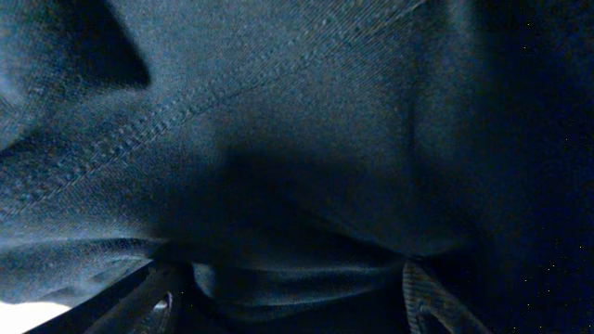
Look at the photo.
To line up on the black cloth near 288,143, the camera view shows the gripper should go up.
